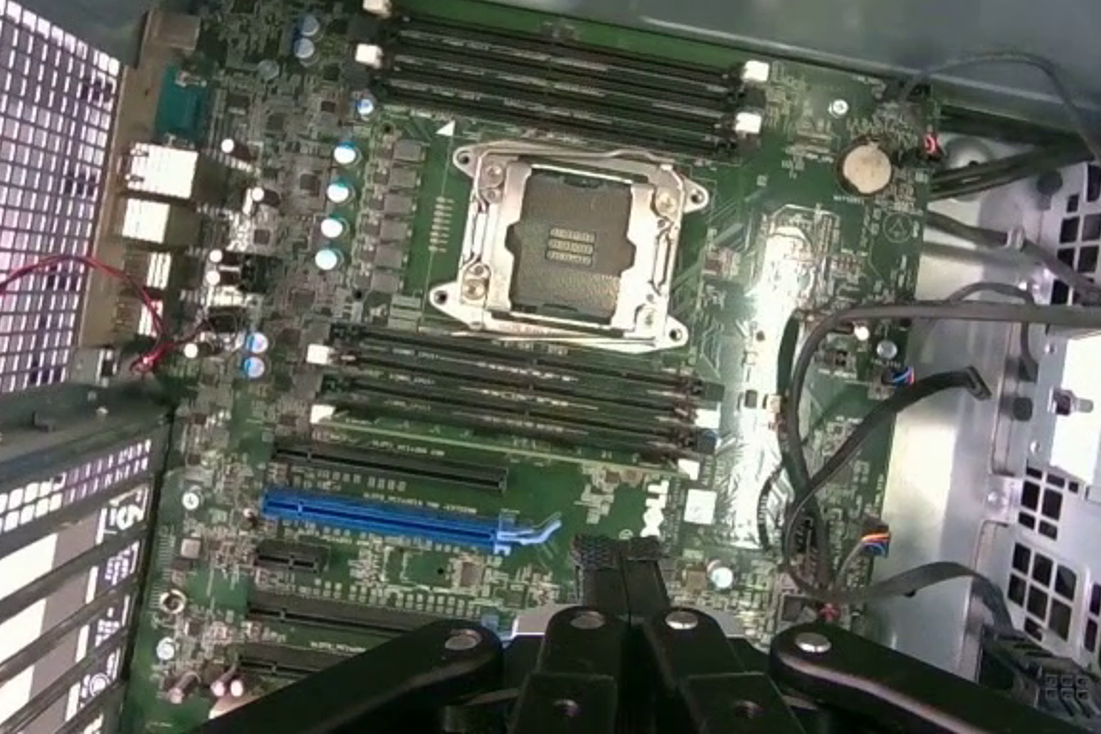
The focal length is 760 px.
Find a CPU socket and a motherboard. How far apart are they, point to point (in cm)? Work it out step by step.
CPU socket: at (568, 255), depth ≈ 30.2 cm
Motherboard: at (503, 257), depth ≈ 29.5 cm
Gap across the image ≈ 2.5 cm
Depth gap = 30.2 - 29.5 = 0.7 cm
Straight-line distance = sqrt(gap across the image^2 + depth gap^2) = sqrt(2.5^2 + 0.7^2) = 2.6 cm
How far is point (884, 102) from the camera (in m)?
0.313
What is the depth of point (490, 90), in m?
0.302
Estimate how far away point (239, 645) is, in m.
0.294
